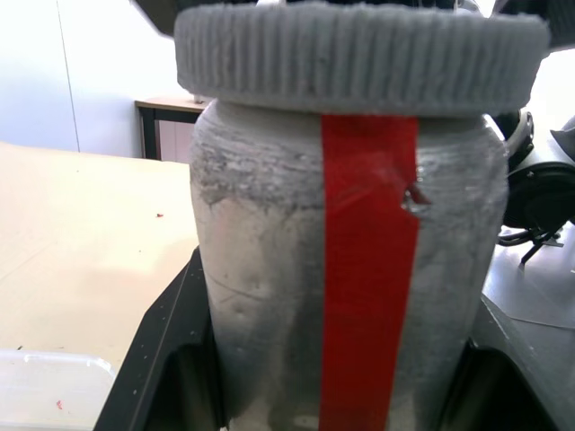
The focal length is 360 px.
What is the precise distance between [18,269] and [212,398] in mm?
368

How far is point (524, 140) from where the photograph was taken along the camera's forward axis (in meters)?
0.249

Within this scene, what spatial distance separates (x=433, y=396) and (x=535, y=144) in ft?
0.885

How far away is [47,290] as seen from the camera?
1.029 feet

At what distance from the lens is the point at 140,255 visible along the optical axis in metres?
0.376

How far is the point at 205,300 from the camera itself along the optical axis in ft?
0.215

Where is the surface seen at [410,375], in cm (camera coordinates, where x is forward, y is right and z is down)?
(5.8, 2.0, 2.6)

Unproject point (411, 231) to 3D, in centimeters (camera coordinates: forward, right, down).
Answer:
(5.7, 2.0, 0.2)

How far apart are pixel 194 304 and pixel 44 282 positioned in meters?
0.334

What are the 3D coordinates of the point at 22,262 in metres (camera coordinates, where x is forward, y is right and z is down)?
(0.349, -0.263, 0.046)

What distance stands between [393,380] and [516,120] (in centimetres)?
24.6

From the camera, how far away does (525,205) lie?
0.901 ft

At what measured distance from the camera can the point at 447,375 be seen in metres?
0.061

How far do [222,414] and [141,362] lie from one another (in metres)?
0.022

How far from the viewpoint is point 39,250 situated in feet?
1.218

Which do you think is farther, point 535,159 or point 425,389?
point 535,159

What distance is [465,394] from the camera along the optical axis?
0.203ft

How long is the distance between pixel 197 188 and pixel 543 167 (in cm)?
28.1

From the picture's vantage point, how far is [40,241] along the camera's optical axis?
388mm

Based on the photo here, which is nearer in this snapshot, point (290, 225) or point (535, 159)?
point (290, 225)
